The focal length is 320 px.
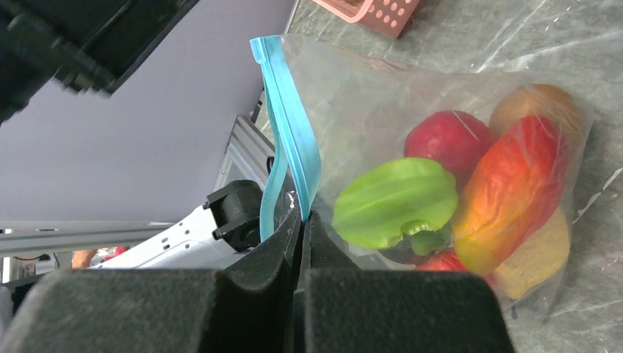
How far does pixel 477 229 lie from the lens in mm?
210

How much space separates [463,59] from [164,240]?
410 millimetres

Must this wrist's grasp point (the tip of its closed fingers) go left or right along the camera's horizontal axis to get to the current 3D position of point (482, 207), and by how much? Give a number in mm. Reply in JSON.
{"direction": "right", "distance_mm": 115}

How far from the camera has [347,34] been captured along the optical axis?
0.466 meters

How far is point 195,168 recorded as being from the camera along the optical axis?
2.316 feet

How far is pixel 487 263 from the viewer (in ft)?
0.735

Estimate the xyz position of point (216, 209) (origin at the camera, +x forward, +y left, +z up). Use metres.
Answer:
(0.410, 0.130, -0.044)

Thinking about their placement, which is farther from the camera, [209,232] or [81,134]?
[81,134]

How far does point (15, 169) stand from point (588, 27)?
2.572 feet

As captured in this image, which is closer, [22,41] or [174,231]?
[22,41]

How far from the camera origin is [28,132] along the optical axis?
19.82 inches

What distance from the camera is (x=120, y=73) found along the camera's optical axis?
0.185 metres

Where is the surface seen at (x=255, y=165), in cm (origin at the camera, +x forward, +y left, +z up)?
(62.5, 12.1, 2.0)

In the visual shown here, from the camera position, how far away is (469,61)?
0.334 meters

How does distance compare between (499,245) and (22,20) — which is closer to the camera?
(22,20)

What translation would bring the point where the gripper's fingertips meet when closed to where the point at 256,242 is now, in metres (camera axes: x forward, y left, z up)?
(0.266, 0.073, -0.069)

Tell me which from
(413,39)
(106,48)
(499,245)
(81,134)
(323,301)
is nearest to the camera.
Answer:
(323,301)

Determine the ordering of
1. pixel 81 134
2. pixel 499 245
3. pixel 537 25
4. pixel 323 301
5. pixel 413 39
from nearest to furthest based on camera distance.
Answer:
pixel 323 301 < pixel 499 245 < pixel 537 25 < pixel 413 39 < pixel 81 134

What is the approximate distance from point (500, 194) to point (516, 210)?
0.015 m

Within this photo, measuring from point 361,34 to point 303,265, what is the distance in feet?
1.409

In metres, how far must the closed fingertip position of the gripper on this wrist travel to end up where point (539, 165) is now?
0.171

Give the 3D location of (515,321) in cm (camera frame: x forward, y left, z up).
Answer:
(29.1, -18.3, -13.5)

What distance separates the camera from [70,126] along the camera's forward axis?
1.737 feet

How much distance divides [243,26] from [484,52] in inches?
17.01

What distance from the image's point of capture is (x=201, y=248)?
1.285 feet

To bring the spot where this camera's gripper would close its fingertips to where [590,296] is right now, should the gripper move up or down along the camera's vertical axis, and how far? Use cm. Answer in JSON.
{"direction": "down", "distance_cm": 7.9}

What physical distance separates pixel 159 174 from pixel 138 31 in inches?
21.27
